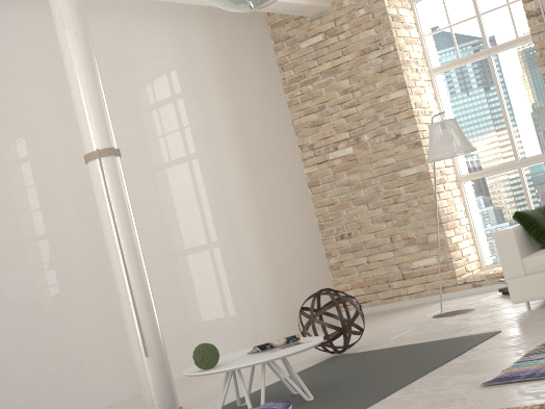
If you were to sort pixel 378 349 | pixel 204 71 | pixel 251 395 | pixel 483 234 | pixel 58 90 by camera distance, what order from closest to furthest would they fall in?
pixel 251 395
pixel 378 349
pixel 58 90
pixel 204 71
pixel 483 234

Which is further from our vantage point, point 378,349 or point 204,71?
point 204,71

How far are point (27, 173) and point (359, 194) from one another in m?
4.27

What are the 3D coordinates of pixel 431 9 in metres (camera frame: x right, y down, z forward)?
(1.81, -2.23, 10.73)

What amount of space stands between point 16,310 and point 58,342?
0.49 meters

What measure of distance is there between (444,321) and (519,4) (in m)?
3.89

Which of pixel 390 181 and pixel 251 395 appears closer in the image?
pixel 251 395

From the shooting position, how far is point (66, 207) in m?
7.98

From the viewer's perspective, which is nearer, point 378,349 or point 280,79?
point 378,349

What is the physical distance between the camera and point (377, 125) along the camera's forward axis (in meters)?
10.5

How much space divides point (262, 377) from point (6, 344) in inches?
100

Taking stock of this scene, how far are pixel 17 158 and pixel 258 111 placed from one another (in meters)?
3.62

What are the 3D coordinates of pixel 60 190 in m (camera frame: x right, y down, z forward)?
(-1.84, -0.12, 7.98)

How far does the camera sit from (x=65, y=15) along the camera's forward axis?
253 inches

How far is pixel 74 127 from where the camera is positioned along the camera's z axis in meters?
8.27

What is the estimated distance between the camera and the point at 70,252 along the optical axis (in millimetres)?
7901

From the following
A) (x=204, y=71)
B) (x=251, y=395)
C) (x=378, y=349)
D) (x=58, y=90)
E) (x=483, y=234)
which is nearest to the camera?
(x=251, y=395)

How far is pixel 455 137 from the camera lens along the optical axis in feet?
26.4

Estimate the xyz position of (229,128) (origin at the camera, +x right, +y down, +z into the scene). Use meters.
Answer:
(-0.48, -0.83, 10.12)

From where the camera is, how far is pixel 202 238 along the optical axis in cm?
933

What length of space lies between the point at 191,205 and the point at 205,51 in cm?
185

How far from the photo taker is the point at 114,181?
21.0 feet

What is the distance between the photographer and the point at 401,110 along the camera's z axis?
33.8ft
